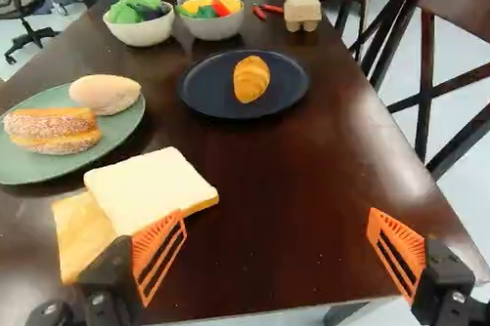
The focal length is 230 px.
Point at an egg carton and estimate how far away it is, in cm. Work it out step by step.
Location: (302, 10)
Opposite edges: (284, 10), (321, 10)
Span in pixels = 321 - 284 = 37 px
Real span: about 9.8 cm
Depth = focal length * real span / span in pixels = 230 * 9.8 / 37 = 60.9 cm
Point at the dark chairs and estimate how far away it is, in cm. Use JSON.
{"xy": [486, 20], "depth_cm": 40.0}
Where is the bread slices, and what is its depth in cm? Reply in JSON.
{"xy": [155, 186], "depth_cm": 27.3}
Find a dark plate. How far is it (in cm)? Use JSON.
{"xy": [207, 101], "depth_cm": 43.0}
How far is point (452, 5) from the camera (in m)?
0.46
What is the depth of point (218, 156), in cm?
35.1
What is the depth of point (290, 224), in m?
0.28
